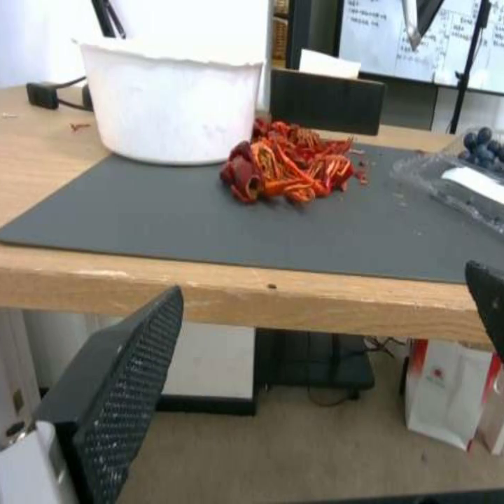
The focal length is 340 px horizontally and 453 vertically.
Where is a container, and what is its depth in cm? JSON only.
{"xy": [173, 103], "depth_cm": 35.4}
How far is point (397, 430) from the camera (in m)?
1.17
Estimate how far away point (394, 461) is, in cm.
107.4
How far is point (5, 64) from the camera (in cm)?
76.7
